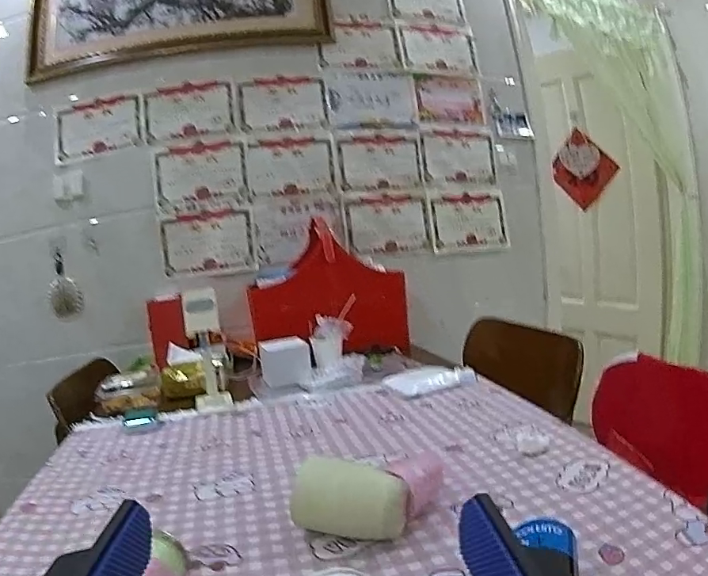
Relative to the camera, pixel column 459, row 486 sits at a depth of 54 centimeters.
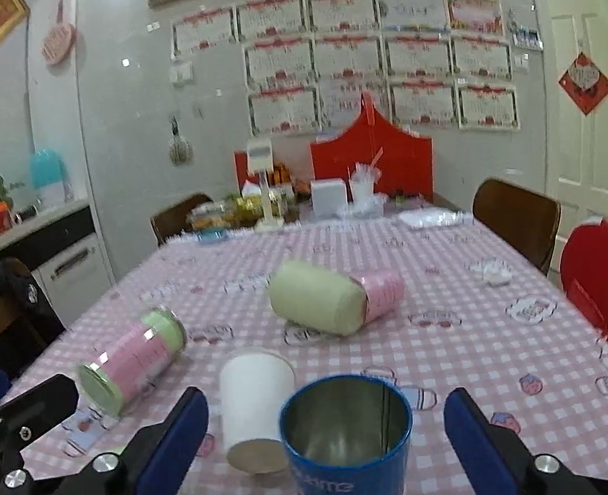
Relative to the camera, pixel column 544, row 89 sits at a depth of 116 centimeters.
